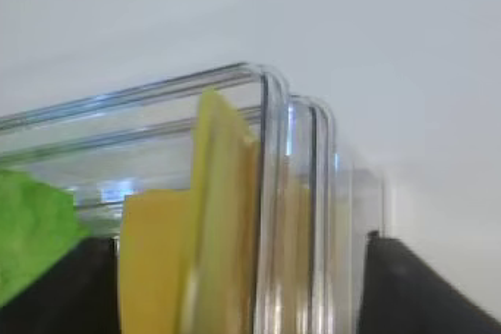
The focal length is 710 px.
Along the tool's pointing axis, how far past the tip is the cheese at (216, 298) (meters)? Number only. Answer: 0.013
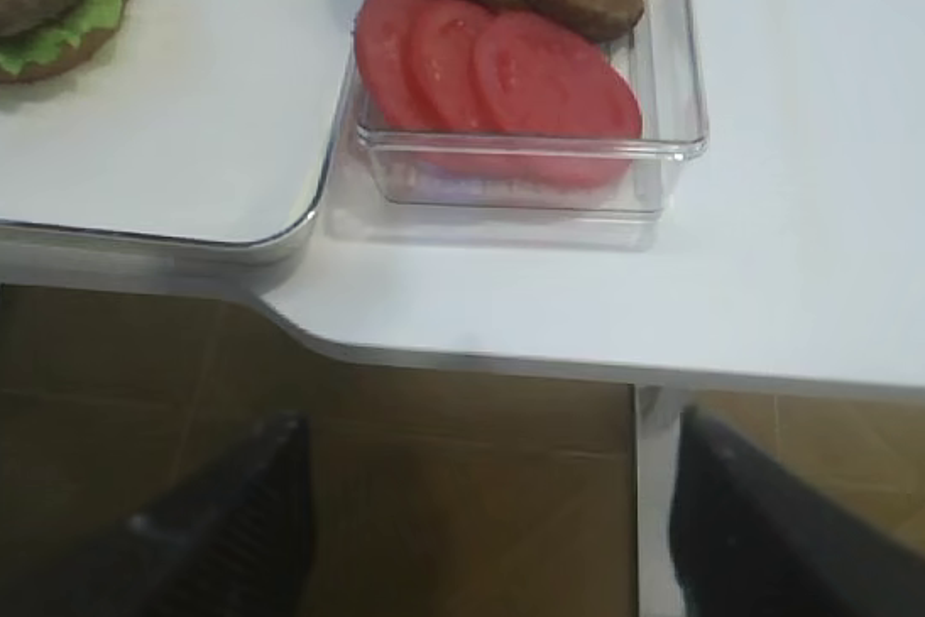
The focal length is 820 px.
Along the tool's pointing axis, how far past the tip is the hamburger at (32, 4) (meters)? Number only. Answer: 0.263
